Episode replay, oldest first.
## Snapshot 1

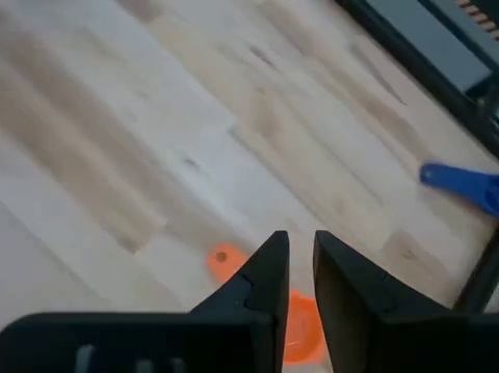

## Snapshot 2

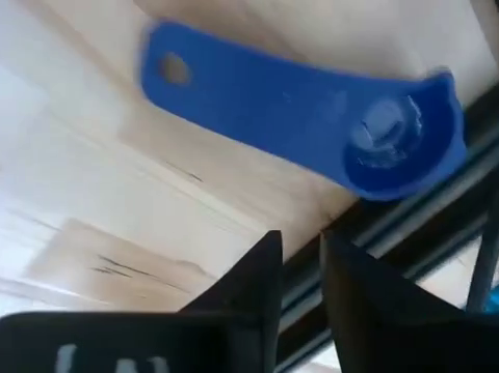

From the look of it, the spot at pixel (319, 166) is 5.2 inches from the camera.
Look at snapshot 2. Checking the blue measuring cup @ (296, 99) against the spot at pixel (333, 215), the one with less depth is the blue measuring cup @ (296, 99).
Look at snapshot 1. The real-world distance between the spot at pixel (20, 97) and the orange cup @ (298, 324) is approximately 13.5 inches.
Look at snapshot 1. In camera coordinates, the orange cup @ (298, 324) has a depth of 12.3 inches.
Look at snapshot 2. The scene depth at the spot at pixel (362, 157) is 5.8 inches.
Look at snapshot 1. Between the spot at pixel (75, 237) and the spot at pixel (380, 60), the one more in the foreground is the spot at pixel (75, 237).
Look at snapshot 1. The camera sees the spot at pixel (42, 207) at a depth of 12.4 inches.
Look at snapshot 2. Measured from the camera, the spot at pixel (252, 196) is 6.5 inches away.
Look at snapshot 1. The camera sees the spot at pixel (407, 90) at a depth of 17.7 inches.
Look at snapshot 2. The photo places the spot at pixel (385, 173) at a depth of 5.8 inches.
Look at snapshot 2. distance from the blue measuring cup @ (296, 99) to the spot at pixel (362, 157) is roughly 1.8 inches
